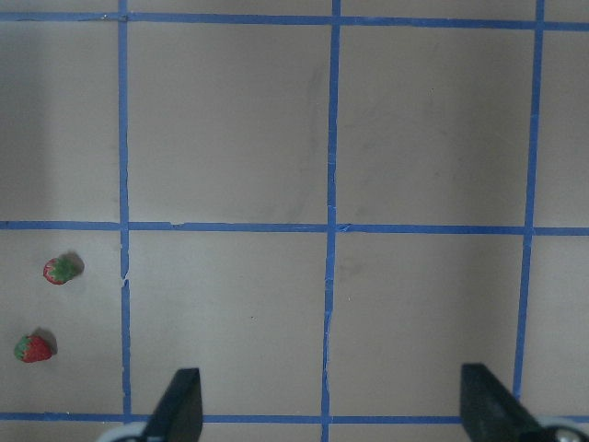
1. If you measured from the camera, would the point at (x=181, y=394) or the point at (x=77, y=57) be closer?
The point at (x=181, y=394)
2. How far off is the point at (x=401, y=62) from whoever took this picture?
Around 0.492 m
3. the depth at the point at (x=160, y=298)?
Around 0.512 m
